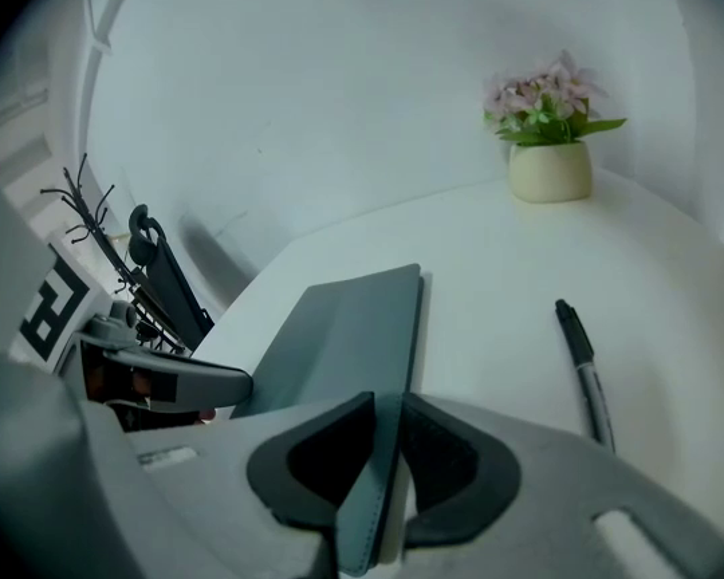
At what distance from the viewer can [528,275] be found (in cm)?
13.9

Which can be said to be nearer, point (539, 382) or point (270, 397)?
point (539, 382)

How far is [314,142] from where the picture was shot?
402mm

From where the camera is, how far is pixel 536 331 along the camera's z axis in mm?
104

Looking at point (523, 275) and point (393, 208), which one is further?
point (393, 208)

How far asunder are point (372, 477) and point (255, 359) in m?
0.183

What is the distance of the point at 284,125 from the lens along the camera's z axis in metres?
0.390

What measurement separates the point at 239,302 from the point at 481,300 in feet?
1.453

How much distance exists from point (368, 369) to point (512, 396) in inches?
3.72

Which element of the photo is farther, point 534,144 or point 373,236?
point 373,236

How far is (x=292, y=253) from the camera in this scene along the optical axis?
485 mm

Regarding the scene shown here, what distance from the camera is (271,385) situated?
165 millimetres

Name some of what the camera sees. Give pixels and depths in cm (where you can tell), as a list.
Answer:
- pen [583,371]
- small pot plant [545,134]: 15.8 cm

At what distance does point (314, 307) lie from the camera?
0.733 feet

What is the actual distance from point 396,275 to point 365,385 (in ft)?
0.354

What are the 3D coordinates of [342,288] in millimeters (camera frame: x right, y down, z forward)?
(-22, -1, 224)

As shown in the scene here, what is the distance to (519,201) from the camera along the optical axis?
0.767ft

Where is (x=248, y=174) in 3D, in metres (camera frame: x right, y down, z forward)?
(-0.328, -0.321, 0.502)
